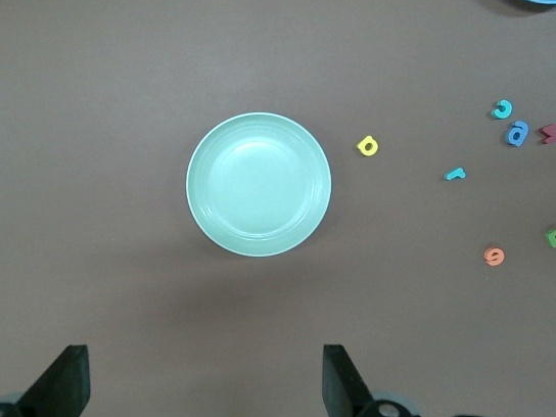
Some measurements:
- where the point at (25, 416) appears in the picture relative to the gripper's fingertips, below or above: below
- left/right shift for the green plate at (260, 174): right 4.9 cm
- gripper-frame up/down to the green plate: up 6.9 cm
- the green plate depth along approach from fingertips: 39.9 cm
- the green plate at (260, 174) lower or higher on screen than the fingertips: higher
